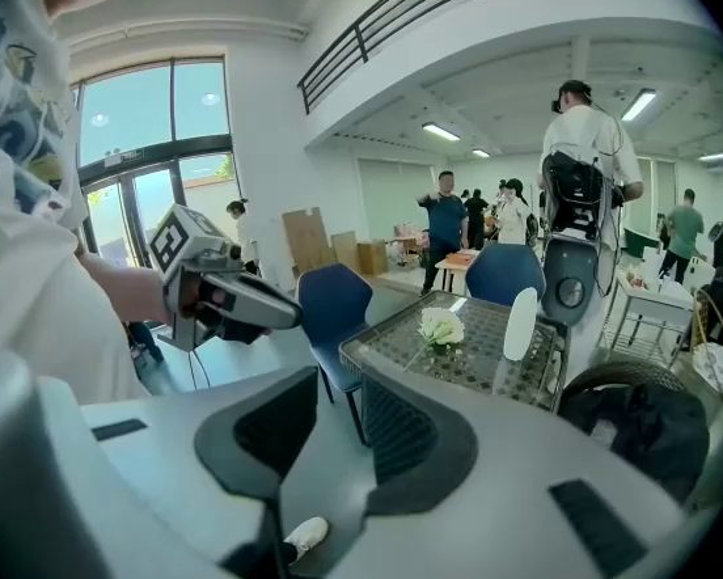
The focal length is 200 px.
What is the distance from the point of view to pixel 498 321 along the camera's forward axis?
698mm

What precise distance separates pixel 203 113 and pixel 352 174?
311.0cm

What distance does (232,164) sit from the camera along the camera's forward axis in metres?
2.535

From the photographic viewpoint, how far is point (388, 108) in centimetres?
237.3

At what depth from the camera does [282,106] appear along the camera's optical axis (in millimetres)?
2514

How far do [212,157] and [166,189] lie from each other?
0.915 m

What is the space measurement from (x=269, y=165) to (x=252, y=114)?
0.986 meters

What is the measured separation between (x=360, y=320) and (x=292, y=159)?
327.4 centimetres

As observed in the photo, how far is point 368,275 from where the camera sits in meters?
4.293

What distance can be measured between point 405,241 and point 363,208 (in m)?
1.439

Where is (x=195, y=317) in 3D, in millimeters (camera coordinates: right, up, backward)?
(-180, -34, -174)

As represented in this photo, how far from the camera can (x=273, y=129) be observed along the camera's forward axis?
256.8 cm

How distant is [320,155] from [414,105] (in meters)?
1.918

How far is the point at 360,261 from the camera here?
440.7 centimetres

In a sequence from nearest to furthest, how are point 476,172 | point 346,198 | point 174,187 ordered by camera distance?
point 174,187 → point 346,198 → point 476,172

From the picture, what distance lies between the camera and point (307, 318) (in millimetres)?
1001

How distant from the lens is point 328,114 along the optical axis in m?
2.306

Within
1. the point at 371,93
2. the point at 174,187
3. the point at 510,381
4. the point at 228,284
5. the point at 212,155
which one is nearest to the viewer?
the point at 228,284

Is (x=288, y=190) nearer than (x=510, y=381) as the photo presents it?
No

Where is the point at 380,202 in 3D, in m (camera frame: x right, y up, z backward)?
(0.495, 2.127, -4.587)

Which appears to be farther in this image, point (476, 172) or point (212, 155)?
point (476, 172)

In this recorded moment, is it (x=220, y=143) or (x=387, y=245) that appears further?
(x=387, y=245)

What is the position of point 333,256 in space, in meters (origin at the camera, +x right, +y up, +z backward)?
(-0.559, 0.669, -3.876)
